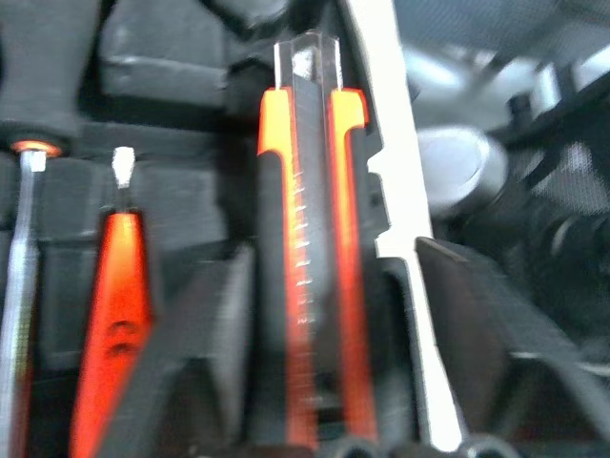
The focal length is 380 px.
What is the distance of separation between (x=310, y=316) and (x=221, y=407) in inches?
1.30

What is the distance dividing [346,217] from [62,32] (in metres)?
0.089

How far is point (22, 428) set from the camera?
0.080 metres

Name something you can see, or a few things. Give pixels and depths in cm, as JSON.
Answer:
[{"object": "thin red tester screwdriver", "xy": [113, 315], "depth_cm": 8.6}]

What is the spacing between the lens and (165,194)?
0.318ft

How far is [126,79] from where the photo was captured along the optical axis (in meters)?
0.104

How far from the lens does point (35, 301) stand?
83mm

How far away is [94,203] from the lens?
90 mm

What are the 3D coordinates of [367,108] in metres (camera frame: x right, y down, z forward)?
(0.021, -0.041, 0.126)

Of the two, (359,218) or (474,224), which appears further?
(474,224)

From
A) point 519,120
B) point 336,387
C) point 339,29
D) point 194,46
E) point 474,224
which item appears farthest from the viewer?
point 519,120

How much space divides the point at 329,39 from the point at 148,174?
71 mm

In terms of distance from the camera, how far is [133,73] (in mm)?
104

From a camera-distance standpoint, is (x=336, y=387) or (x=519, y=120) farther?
(x=519, y=120)

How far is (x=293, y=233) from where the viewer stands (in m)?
0.099

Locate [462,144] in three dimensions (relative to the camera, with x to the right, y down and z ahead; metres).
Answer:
(0.158, -0.086, 0.374)

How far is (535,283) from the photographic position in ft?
1.037

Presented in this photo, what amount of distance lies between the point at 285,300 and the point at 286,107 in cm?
5.6
